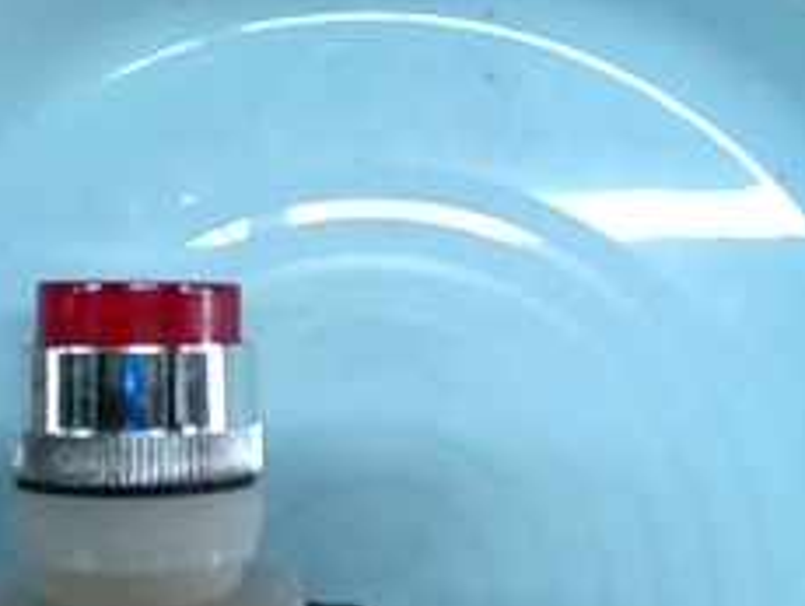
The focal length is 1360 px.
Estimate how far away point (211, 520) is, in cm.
14.2
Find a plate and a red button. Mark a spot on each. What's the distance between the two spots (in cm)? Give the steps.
Plate: at (715, 439), depth ≈ 18.2 cm
Red button: at (78, 313), depth ≈ 14.2 cm
Gap in the image plane ≈ 8.4 cm
Depth gap = 18.2 − 14.2 = 4.0 cm
Distance = √(gap in the image plane² + depth gap²) = √(8.4² + 4.0²) = 9.3 cm
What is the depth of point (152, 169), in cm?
18.7
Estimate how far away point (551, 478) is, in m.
0.183
